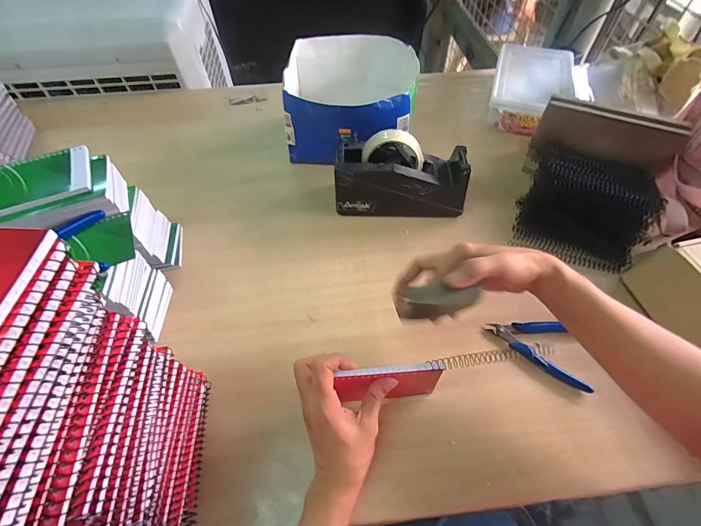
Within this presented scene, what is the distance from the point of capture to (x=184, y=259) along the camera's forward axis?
21.74 inches

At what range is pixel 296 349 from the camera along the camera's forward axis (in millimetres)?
460

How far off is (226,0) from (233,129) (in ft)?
6.710

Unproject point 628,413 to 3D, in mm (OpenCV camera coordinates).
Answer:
(317, 172, 401)

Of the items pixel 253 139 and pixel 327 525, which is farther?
pixel 253 139

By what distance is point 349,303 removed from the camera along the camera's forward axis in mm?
499

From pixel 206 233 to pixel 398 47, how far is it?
1.586 ft

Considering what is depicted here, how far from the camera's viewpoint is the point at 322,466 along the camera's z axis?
330mm

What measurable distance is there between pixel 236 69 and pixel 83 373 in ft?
9.028

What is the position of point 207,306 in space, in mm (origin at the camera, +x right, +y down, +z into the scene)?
(-201, 62, 495)

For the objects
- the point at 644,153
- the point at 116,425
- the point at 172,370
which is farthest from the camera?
the point at 644,153

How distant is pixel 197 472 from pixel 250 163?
53.6cm

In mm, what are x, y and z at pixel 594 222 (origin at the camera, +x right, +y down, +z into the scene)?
(359, -59, 518)

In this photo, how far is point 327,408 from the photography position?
33.1 cm

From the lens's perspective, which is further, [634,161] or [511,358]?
[634,161]

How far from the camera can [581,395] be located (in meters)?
0.421

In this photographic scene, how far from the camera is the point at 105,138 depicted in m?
0.734

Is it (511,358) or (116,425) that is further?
(511,358)

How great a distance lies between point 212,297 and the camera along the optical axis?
0.508 metres

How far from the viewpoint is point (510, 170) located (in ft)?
2.187

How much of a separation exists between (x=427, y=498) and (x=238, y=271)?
1.263 feet

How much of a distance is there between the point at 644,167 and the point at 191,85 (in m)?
0.960

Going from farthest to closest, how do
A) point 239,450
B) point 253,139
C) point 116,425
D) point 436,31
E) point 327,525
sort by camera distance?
point 436,31, point 253,139, point 239,450, point 327,525, point 116,425
